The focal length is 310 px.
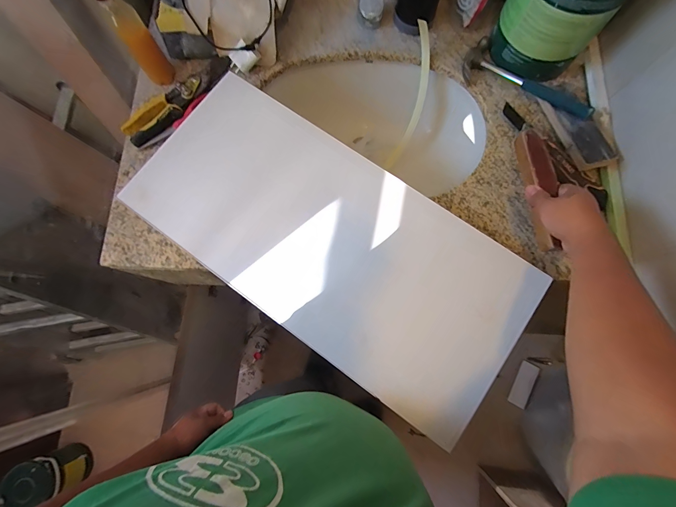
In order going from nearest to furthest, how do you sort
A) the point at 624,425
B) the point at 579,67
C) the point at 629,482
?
the point at 629,482
the point at 624,425
the point at 579,67

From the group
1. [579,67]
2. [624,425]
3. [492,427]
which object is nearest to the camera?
[624,425]

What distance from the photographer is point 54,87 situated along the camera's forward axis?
3.079 feet

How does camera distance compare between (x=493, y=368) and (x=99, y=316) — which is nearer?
(x=493, y=368)

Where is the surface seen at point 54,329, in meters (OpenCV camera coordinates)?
(-0.985, 0.262, 1.081)

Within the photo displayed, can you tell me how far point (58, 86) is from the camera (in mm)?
947

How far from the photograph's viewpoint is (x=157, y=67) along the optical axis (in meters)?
0.582

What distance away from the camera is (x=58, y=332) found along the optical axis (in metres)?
1.092

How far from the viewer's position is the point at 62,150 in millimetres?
1057

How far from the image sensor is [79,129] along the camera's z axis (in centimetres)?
98.8

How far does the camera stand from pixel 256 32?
0.576m

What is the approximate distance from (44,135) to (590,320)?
56.98 inches

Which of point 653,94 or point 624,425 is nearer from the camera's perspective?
point 624,425

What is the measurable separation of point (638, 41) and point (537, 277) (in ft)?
1.438

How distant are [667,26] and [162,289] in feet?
4.728

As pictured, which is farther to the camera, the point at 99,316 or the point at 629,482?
the point at 99,316

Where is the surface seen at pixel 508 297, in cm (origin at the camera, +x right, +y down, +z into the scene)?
(26.1, 6.7, 47.6)

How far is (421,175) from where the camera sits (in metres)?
0.765

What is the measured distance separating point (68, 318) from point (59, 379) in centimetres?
62.8

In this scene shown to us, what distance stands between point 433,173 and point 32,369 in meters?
1.678

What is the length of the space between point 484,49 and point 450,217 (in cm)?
36.9

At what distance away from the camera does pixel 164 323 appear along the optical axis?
4.241 ft

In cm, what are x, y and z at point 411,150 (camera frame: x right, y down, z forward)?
(17.7, -24.8, 74.7)
